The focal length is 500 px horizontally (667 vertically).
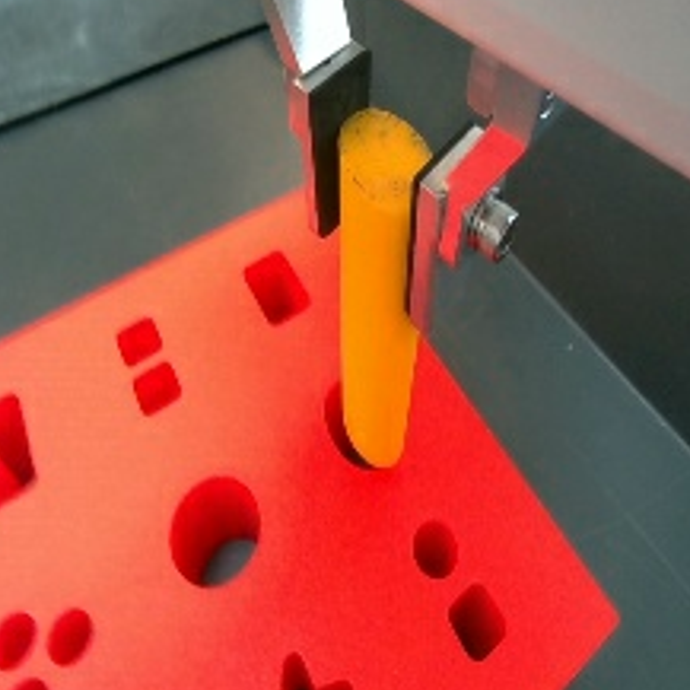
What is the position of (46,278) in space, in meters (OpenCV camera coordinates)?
(-0.198, -0.033, 0.331)

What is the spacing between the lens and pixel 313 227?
0.513 ft

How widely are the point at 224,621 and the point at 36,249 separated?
0.867 ft

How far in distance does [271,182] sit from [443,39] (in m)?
0.144

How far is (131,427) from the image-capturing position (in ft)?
0.720

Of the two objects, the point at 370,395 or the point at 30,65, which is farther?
the point at 30,65

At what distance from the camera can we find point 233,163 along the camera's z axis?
15.29 inches

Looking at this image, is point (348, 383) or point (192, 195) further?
point (192, 195)

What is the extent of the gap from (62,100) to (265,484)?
0.355 metres

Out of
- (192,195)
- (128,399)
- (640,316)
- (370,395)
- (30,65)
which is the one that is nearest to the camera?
(370,395)

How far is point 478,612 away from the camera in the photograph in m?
0.196

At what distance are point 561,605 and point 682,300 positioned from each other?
157 millimetres

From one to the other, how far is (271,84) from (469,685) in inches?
15.44

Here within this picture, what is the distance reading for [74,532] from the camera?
0.197 meters

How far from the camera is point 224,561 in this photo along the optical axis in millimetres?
238

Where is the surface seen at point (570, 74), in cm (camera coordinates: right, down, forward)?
(3.3, -2.9, 7.1)

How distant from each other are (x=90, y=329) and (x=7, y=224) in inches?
6.65

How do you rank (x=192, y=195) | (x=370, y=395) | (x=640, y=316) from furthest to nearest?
(x=192, y=195) > (x=640, y=316) > (x=370, y=395)

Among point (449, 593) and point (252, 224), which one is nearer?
point (449, 593)

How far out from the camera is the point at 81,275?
13.06 inches

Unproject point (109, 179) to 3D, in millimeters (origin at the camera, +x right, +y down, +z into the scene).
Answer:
(-178, -94, 380)

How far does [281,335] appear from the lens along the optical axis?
245 millimetres

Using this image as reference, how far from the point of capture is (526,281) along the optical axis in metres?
0.333
